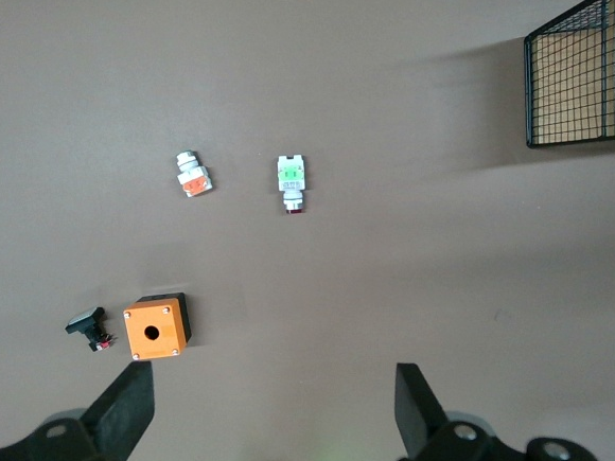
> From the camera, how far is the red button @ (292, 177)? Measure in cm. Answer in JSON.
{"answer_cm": 58.5}
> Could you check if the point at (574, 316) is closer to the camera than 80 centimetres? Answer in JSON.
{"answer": true}
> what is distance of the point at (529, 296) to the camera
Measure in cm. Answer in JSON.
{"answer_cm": 64.2}
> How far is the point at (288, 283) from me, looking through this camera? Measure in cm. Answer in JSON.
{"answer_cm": 63.9}
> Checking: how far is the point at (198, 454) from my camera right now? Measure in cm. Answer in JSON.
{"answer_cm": 68.8}
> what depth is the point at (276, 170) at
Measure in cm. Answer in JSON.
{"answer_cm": 61.2}
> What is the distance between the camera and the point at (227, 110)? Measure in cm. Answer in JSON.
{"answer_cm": 59.8}
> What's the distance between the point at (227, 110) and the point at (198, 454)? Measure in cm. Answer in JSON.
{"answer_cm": 56.6}
